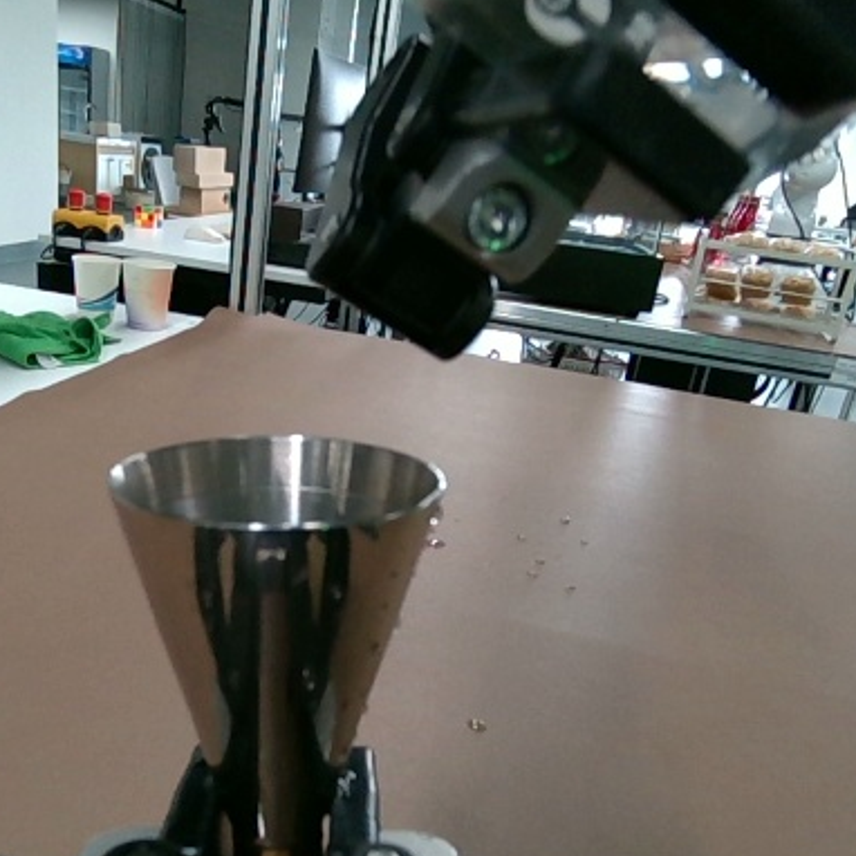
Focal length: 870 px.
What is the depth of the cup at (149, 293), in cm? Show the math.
Actual span: about 9.3 cm
Endpoints: (149, 258), (149, 328)
Span in the image = 328 - 258 = 70 px
Distance = focal length * actual span / span in the image = 870 * 9.3 / 70 = 115.6 cm
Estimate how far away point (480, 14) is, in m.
0.170
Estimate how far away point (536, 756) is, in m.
0.414
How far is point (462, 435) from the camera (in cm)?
87.8
